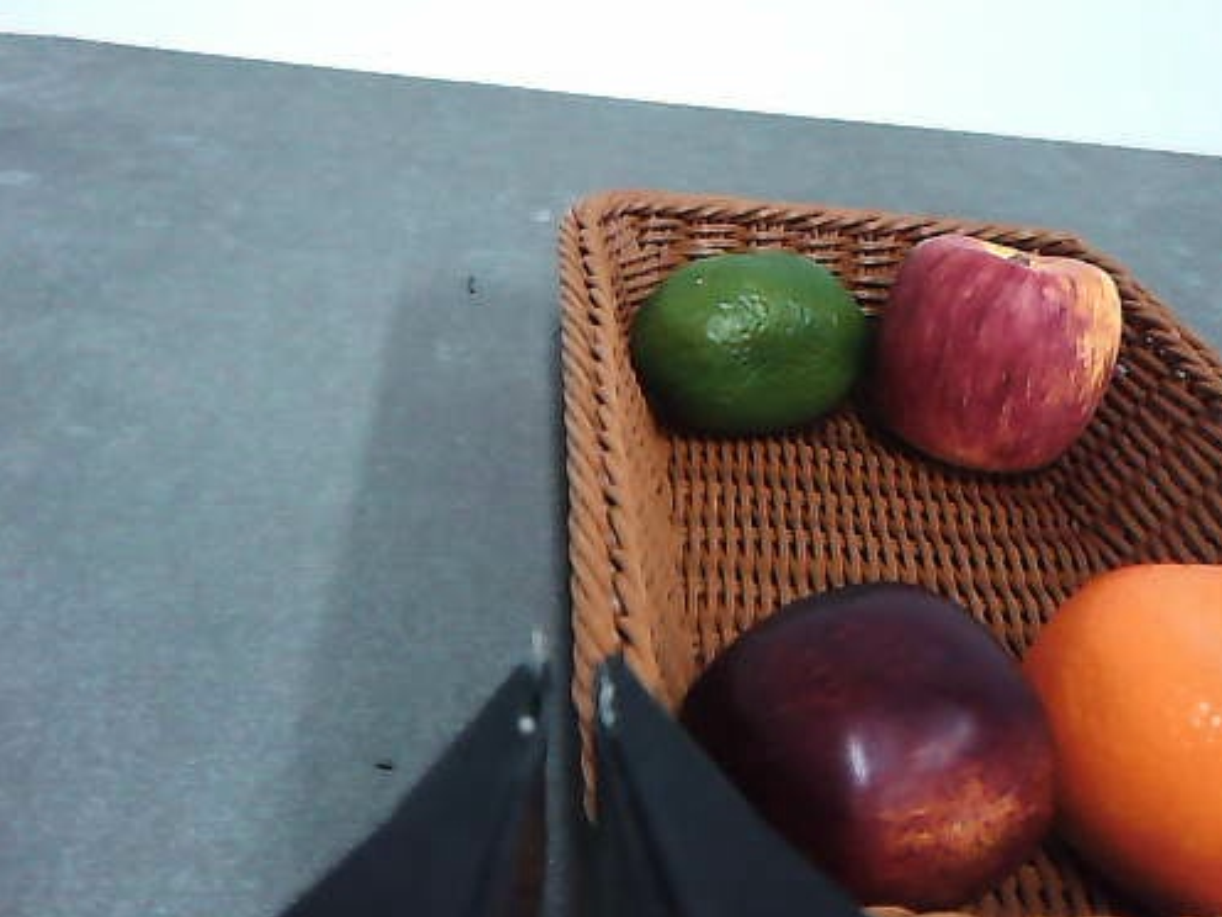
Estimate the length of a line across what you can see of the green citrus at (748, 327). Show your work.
Physical span ≈ 5.7 cm
Endpoints: (743, 253), (757, 435)
Span in the image = √((757 − 743)² + (435 − 253)²) = 183 px
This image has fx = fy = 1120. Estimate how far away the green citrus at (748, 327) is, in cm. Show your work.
Distance from the camera = focal length × physical span / span in the image = 1120 × 5.7 / 183 = 34.9 cm
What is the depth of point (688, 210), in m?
0.40
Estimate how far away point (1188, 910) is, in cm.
21.0
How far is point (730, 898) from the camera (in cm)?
8.0
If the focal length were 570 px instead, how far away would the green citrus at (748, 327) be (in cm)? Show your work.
Distance from the camera = focal length × physical span / span in the image = 570 × 5.7 / 183 = 17.8 cm
